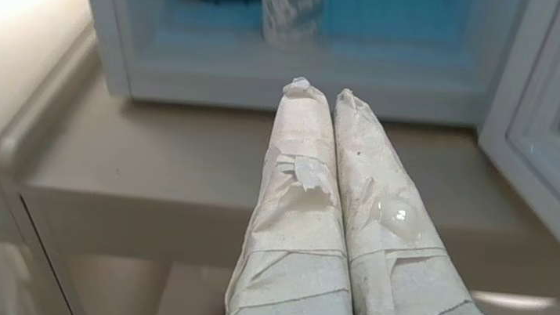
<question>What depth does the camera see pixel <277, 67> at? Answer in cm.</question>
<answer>around 48 centimeters</answer>
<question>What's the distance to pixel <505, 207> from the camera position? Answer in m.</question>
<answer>around 0.44 meters</answer>
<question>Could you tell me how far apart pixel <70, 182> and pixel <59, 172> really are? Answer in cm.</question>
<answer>around 2 centimeters</answer>
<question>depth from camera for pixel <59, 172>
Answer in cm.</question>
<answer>around 44 centimeters</answer>
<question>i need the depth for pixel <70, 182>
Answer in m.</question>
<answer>around 0.43 meters</answer>
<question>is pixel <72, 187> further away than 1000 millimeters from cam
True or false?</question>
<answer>false</answer>
